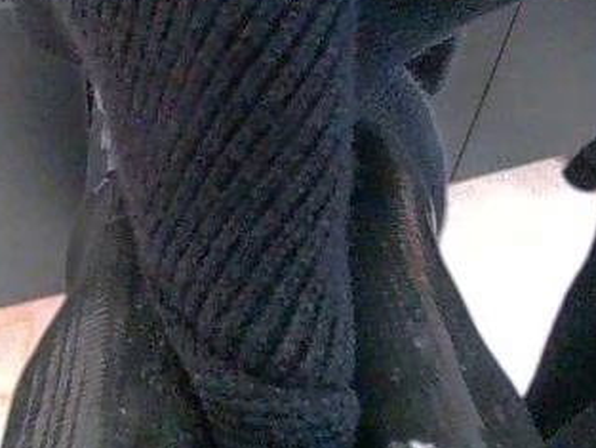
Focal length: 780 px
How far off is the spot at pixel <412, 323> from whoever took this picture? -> 6.6 cm
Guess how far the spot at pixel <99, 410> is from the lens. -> 5.7 cm
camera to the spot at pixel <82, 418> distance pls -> 5.7 cm
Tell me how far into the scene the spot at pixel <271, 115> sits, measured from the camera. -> 5.5 cm
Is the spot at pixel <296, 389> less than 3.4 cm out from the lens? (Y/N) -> N
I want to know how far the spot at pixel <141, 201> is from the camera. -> 6.0 cm
